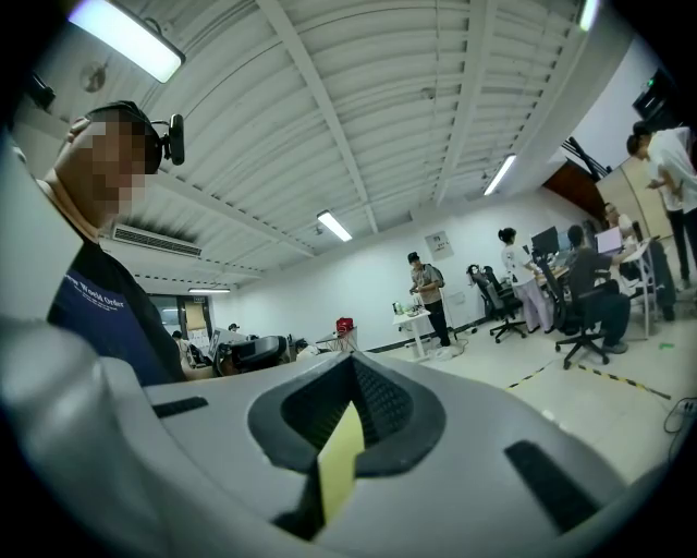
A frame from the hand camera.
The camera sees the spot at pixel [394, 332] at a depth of 3.56 m.
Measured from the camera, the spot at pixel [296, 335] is 4.15 m away.
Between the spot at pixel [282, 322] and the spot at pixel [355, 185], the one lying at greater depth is the spot at pixel [282, 322].
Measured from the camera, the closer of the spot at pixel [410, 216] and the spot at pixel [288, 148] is the spot at pixel [288, 148].
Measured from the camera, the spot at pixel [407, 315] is 2.71 m away.
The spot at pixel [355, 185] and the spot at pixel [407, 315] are 2.25 m apart.
